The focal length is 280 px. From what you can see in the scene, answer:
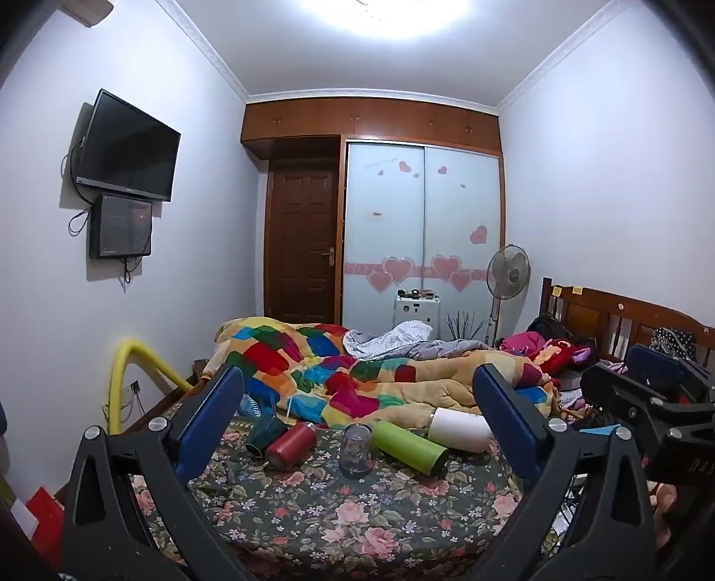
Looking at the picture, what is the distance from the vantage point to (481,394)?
0.096 metres

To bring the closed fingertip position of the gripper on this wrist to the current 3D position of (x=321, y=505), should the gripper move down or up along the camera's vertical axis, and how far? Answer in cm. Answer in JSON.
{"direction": "down", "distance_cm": 34.1}

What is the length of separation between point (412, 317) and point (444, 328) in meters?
0.509

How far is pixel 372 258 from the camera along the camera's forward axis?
2427mm

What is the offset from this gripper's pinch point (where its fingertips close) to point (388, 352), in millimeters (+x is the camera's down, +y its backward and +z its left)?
(245, -1032, -124)

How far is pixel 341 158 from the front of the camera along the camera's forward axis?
228.1cm

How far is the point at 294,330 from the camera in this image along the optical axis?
1.285 meters

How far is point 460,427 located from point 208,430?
535 millimetres

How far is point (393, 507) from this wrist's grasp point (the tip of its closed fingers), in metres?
0.418

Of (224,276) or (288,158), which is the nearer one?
(224,276)

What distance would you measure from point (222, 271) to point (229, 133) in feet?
4.199

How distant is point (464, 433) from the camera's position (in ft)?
1.549

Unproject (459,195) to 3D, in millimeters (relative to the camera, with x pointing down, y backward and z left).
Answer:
(-845, -2321, -920)

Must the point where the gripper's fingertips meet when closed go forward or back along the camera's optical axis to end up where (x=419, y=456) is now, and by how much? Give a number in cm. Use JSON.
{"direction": "forward", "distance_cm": 30.4}

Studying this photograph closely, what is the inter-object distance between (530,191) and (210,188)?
2.593m

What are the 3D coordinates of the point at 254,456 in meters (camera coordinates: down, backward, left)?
(0.355, -0.468, 0.220)

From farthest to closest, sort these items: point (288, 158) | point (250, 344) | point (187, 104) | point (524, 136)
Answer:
point (288, 158) > point (524, 136) > point (187, 104) > point (250, 344)

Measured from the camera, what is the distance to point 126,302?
1043 mm

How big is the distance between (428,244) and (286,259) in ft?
5.250

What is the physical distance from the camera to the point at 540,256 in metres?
1.753

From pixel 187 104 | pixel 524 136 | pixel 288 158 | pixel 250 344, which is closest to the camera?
pixel 250 344

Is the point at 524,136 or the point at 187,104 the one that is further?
the point at 524,136

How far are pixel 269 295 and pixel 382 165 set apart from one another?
6.287 feet

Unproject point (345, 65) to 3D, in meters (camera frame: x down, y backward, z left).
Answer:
(-1.839, -1.732, 0.113)

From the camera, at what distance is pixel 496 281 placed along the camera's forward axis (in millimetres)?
1881

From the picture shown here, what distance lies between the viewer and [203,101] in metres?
1.478

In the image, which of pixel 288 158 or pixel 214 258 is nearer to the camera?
pixel 214 258
